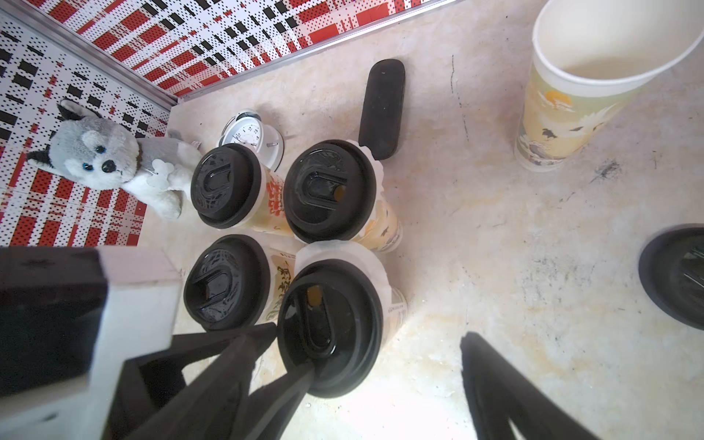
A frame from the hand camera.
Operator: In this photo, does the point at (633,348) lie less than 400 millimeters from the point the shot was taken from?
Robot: Yes
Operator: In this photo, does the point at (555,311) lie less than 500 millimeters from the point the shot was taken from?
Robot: Yes
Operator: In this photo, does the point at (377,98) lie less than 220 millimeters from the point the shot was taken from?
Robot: No
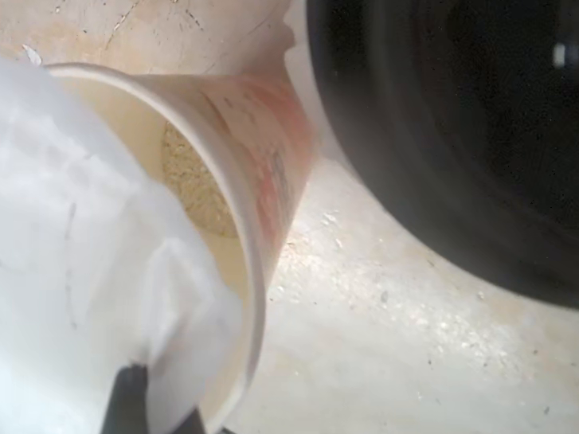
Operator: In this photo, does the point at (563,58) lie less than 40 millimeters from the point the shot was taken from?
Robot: No
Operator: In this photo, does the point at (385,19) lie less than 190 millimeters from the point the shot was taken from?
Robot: Yes
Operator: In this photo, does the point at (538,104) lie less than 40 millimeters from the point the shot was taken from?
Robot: No
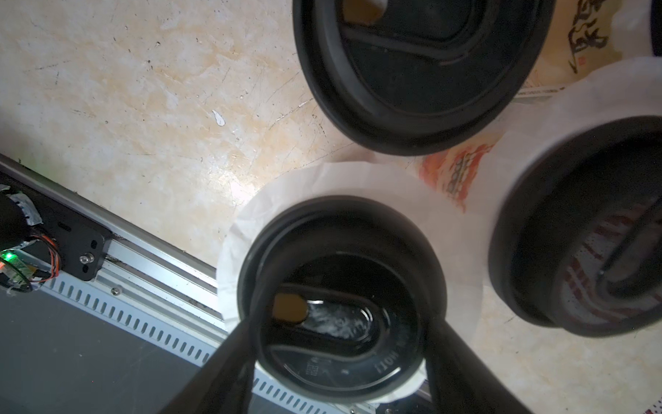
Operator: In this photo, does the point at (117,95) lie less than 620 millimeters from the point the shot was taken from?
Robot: Yes
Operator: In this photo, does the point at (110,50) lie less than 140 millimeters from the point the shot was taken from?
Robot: No
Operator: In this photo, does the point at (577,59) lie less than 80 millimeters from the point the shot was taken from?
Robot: No
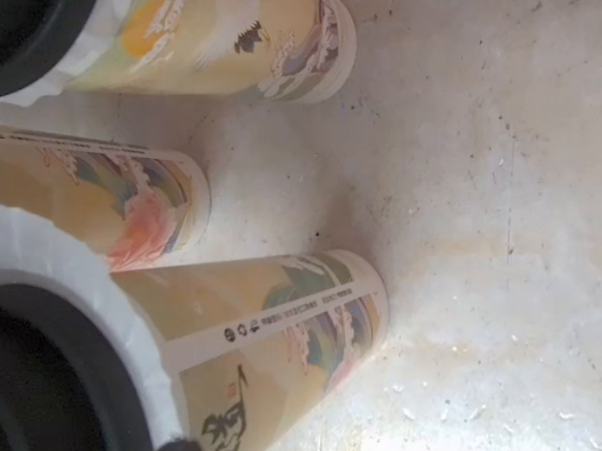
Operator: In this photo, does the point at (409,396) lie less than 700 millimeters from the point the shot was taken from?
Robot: Yes
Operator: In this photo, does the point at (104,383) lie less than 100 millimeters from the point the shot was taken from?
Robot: No
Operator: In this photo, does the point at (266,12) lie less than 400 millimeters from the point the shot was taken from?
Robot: Yes
